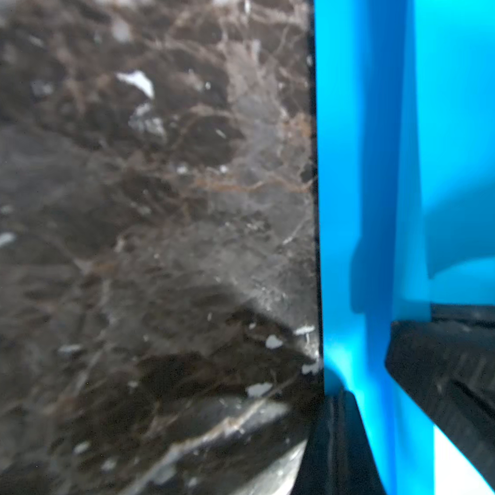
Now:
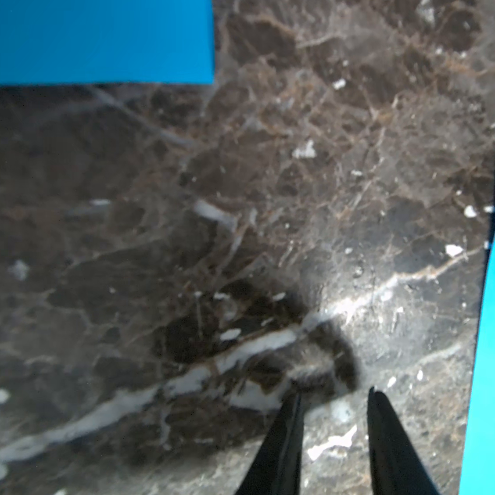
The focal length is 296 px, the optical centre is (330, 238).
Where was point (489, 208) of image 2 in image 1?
[300, 329]
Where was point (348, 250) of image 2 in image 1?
[80, 447]
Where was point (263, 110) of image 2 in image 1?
out of view
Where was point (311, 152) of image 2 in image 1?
out of view
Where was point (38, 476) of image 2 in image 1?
out of view
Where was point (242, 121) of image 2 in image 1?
out of view
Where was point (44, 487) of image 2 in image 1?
out of view
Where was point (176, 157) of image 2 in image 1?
out of view
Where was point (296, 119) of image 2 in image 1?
out of view
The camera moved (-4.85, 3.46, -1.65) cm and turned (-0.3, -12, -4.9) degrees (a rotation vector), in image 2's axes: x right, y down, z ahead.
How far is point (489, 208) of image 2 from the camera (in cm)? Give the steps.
In image 1: (300, 329)
Lens distortion: small, but non-square pixels can throw off triangulation
Depth ≈ 10.3 cm
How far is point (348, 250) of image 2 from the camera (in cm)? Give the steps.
In image 1: (80, 447)
Lens distortion: small, but non-square pixels can throw off triangulation
Depth ≈ 9.1 cm
